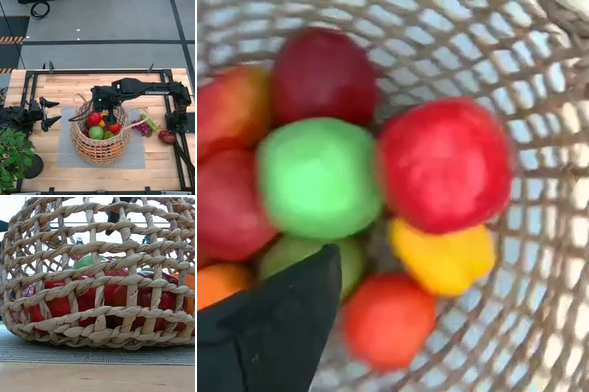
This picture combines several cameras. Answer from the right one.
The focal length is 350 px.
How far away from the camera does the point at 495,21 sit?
0.205 m

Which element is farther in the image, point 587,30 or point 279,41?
point 279,41

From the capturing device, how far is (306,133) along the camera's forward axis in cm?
21.8

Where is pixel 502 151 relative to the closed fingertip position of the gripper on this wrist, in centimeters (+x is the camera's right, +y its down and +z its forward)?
(3.6, -4.4, 8.4)

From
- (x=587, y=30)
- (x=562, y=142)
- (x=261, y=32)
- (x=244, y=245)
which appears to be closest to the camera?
(x=587, y=30)

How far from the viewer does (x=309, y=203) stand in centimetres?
20.3

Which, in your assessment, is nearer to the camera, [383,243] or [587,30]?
[587,30]

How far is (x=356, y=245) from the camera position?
26.2 cm

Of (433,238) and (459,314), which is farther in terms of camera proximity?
(459,314)

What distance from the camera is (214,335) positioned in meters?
0.061

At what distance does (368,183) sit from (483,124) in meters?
0.076

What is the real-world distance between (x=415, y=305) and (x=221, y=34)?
0.790 feet

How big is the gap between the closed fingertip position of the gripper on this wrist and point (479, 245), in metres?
0.141

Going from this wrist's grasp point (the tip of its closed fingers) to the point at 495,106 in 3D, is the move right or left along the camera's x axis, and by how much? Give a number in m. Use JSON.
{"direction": "right", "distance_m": 0.053}

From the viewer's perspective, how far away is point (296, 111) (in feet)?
0.855

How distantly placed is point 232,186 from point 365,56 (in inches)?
5.06

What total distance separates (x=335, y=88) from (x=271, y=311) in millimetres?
209

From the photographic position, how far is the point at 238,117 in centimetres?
27.5

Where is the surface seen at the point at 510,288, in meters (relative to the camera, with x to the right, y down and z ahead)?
(0.093, 0.073, 0.271)

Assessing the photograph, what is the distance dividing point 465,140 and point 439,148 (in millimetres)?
15

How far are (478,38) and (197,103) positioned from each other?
0.204 m

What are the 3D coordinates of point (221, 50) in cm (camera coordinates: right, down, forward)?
(-13.0, -11.2, 29.1)

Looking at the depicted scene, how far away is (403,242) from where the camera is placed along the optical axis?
245 millimetres

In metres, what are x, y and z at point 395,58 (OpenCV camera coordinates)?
(0.003, -0.112, 0.290)

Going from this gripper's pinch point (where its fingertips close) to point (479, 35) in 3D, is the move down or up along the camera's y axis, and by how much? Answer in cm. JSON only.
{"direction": "up", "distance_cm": 12.6}

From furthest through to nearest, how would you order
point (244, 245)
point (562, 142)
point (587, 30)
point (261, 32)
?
point (261, 32) → point (244, 245) → point (562, 142) → point (587, 30)

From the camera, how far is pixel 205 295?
239 mm
